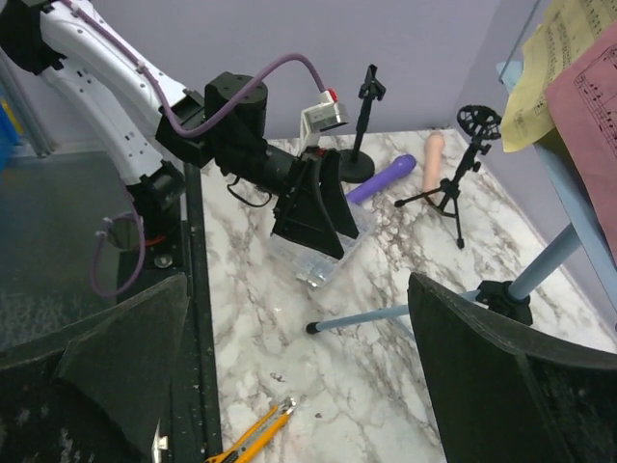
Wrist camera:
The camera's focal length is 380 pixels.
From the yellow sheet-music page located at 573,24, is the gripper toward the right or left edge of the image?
Left
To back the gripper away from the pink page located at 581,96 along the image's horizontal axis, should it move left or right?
Left
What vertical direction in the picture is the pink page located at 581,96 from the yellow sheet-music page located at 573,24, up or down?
Down
